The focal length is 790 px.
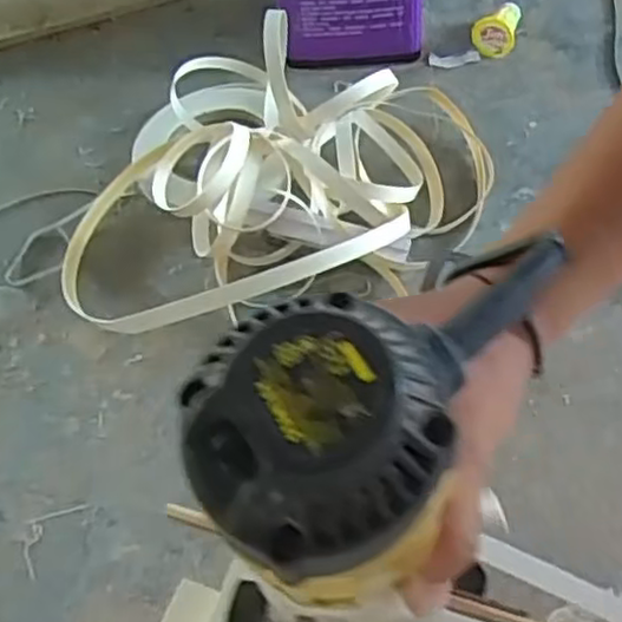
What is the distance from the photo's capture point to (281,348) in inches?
8.78

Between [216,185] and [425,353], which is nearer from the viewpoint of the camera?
[425,353]

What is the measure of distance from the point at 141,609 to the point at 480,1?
1.12m

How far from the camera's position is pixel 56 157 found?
1.27m

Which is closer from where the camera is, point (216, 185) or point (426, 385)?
point (426, 385)

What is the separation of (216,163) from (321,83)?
1.385ft

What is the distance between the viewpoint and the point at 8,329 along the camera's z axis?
43.42 inches

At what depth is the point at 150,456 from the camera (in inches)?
38.50

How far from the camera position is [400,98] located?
121.6 cm

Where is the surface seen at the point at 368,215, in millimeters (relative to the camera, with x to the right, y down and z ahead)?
(74, -123, 993)

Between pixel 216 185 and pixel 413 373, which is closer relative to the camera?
pixel 413 373

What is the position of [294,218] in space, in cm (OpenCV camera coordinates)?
(-2.0, -12.5, 105.2)

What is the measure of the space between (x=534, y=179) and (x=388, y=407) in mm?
1019

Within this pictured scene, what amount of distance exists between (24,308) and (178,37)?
21.49 inches

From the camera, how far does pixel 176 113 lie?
1.19 m

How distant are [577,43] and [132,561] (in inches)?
41.38

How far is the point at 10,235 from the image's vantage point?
118.9 cm

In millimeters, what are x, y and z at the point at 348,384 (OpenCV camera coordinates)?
(11, 18, 216)

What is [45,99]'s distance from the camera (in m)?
1.33

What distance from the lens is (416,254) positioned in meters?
1.08
